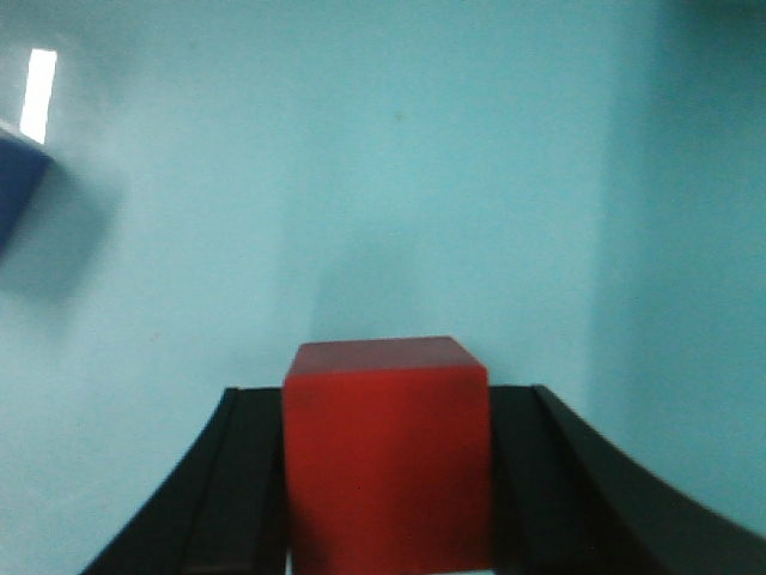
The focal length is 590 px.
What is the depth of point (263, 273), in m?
0.15
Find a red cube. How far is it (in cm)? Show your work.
Pixel: (387, 416)
Edge pixels: (286, 461), (489, 453)
Size in the image = sqrt((489 - 286)**2 + (461 - 453)**2) = 203 px
Real size ~ 3.3 cm
Distance = focal length * real size / size in the image = 590 * 3.3 / 203 = 9.6 cm
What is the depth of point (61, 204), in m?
0.15
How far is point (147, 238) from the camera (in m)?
0.15
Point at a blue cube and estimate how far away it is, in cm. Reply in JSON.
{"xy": [25, 162], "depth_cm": 13.7}
